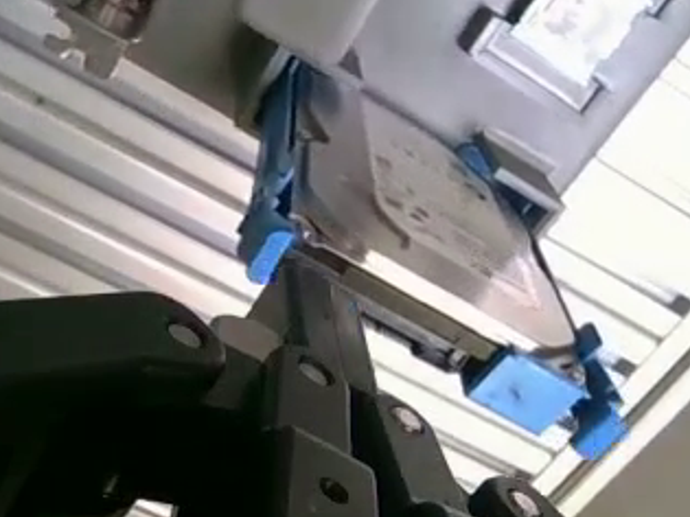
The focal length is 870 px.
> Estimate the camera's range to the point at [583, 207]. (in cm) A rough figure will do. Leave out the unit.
39
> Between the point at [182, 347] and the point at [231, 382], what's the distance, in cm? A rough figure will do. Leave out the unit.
1
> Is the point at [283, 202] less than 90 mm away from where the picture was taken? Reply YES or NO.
NO
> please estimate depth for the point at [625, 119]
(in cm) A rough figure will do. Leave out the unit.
37
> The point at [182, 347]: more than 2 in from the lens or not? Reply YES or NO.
YES
